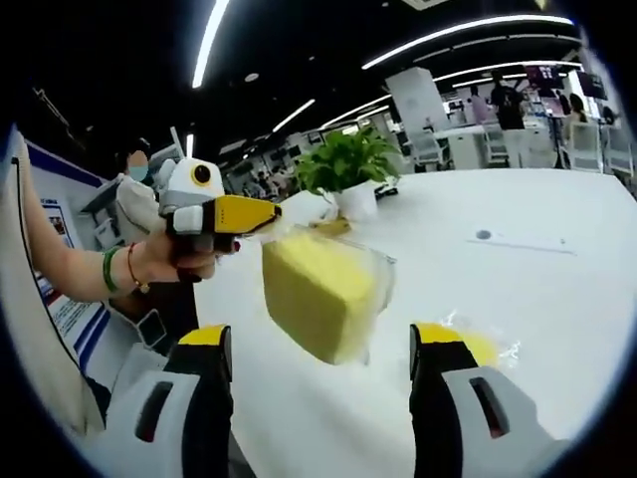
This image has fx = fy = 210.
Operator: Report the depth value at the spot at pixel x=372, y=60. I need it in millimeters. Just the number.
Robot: 3000
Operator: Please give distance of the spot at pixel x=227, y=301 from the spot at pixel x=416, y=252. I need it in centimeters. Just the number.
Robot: 54.6
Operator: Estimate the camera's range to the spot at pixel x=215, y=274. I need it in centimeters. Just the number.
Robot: 84.6
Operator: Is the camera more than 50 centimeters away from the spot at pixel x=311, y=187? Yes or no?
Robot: Yes.
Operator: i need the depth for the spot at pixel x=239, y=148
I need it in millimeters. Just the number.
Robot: 5080
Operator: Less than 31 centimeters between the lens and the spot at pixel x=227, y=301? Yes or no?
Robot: No.
